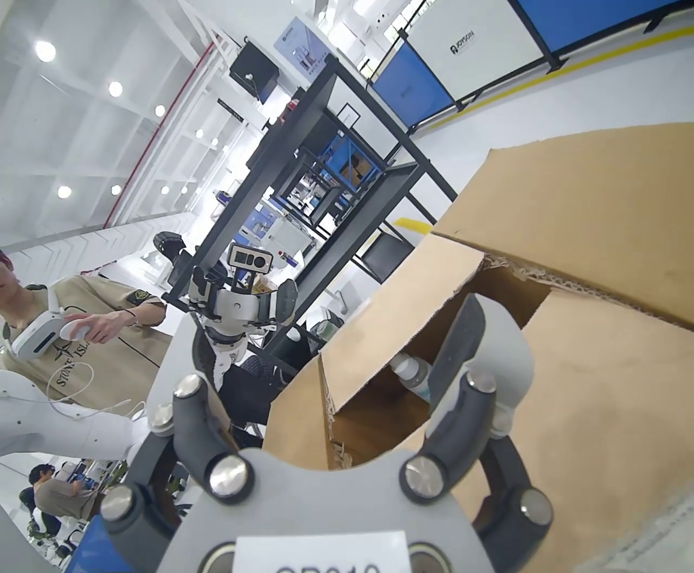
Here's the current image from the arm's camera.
Which one is farther, camera-wise: the surface at (77, 365) or the surface at (242, 377)?
Answer:
Of the pair the surface at (77, 365) and the surface at (242, 377), the one farther out is the surface at (242, 377).
How far apart, point to point, are the surface at (77, 365) and the surface at (344, 39)? (Unit: cm)
Answer:
The surface at (344, 39) lies at a distance from the surface at (77, 365) of about 510.1 centimetres.
Based on this photo, what's the distance between the surface at (242, 377) and the surface at (87, 115)? (Unit: cm)
Answer:
The distance of the surface at (242, 377) from the surface at (87, 115) is about 428.2 centimetres.
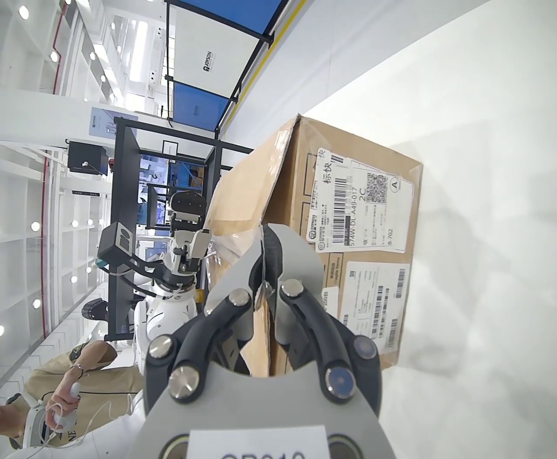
Which one is farther, camera-wise: the surface at (322, 273) or the box at (362, 243)?
Answer:
Of the pair the surface at (322, 273) and the box at (362, 243), the one farther out is the box at (362, 243).
How far apart, point to point, are the surface at (222, 298) and the box at (362, 243)? (Unit: cm)
Answer:
The box at (362, 243) lies at a distance from the surface at (222, 298) of about 15.1 centimetres.
Based on this photo, what's the distance between the surface at (332, 236) and the surface at (447, 167)? (Unit: cm)
Answer:
The distance of the surface at (332, 236) from the surface at (447, 167) is about 14.4 centimetres.
